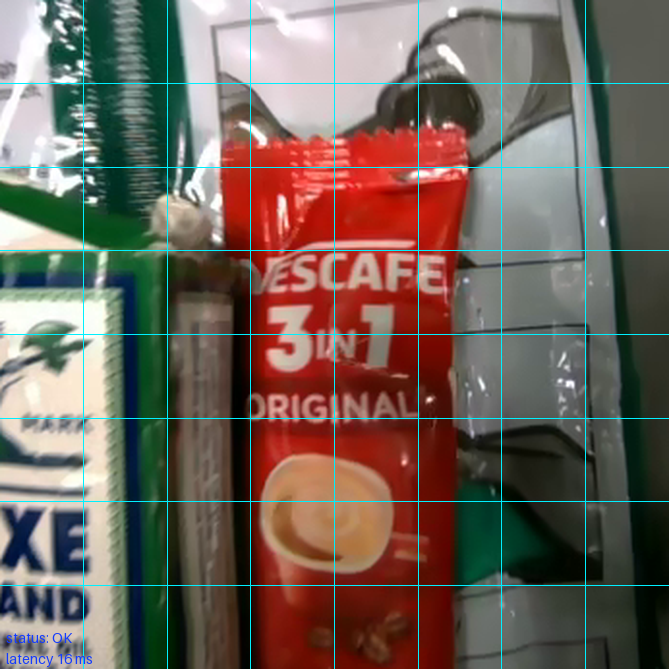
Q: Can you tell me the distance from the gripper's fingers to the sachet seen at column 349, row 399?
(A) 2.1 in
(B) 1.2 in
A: B
